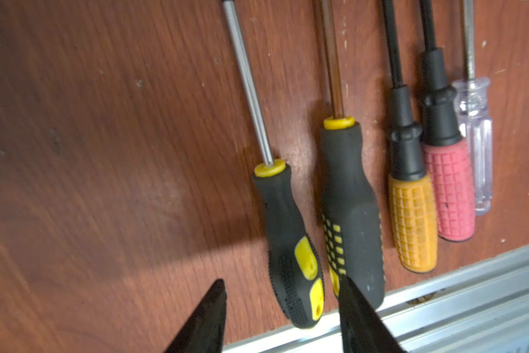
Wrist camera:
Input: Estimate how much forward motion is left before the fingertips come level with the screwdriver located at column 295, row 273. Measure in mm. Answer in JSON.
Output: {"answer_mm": 11}
